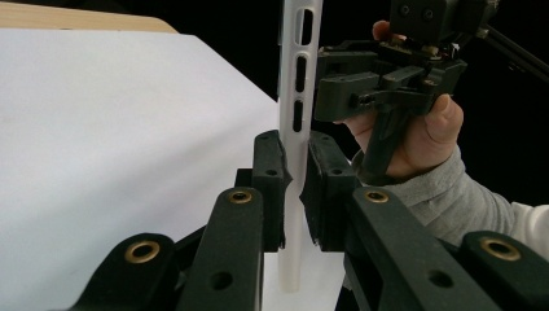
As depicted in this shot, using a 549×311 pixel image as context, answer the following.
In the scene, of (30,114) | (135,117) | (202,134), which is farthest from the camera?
(202,134)

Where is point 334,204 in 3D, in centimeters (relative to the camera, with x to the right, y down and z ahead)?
(1.8, 1.4, 8.3)

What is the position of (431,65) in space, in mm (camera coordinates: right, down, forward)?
(108, -62, 191)

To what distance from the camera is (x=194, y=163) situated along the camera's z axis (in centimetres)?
34.1

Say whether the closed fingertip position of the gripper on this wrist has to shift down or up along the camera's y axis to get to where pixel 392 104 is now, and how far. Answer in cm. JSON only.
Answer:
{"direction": "up", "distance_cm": 3.9}

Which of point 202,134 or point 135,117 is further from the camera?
point 202,134

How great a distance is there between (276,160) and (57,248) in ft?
0.684

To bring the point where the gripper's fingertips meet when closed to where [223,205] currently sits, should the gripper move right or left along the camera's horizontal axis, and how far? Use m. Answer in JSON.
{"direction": "left", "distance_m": 0.022}

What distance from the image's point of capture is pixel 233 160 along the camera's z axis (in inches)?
15.19

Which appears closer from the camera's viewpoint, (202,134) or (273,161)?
(273,161)

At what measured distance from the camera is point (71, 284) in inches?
7.67

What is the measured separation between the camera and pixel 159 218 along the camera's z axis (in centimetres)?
26.6

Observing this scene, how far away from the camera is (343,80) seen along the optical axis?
0.151 m

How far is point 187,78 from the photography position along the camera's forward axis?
470 millimetres

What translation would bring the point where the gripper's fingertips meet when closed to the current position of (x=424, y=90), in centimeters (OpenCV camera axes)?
(8.2, -4.7, 5.6)

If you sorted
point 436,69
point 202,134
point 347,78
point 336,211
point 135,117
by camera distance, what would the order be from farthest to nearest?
point 202,134
point 135,117
point 436,69
point 347,78
point 336,211

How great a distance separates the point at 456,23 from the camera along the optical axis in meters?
0.189

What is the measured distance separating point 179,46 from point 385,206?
0.558 m

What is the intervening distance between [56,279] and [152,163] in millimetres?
138

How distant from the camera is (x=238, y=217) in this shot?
0.066m

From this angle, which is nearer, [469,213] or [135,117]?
[469,213]

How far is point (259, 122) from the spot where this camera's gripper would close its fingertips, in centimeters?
39.2

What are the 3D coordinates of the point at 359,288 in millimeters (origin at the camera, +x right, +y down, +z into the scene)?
(22, 34, 72)

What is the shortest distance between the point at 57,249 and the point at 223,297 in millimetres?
223

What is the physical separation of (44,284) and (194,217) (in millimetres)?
126

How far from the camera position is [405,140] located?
0.812 ft

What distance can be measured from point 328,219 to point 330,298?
0.863 ft
